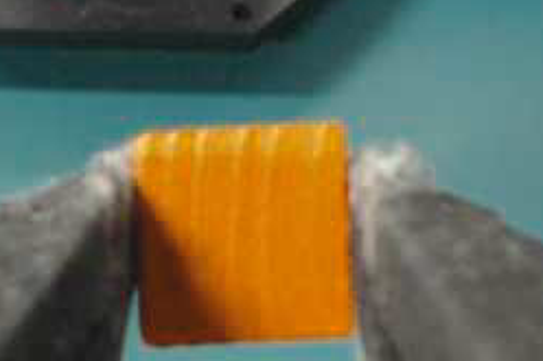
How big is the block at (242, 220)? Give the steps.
Physical size ≈ 2.2 cm
Edges: (239, 125), (247, 341)
Size in the image = sqrt((247 - 239)^2 + (341 - 125)^2) = 216 px
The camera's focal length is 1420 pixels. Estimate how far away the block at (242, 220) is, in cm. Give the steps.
Distance from the camera = focal length * physical size / size in the image = 1420 * 2.2 / 216 = 14.5 cm
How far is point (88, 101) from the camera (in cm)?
36.9
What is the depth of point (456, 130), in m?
0.376
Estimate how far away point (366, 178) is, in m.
0.147
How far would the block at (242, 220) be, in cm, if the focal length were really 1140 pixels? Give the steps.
Distance from the camera = focal length * physical size / size in the image = 1140 * 2.2 / 216 = 11.6 cm
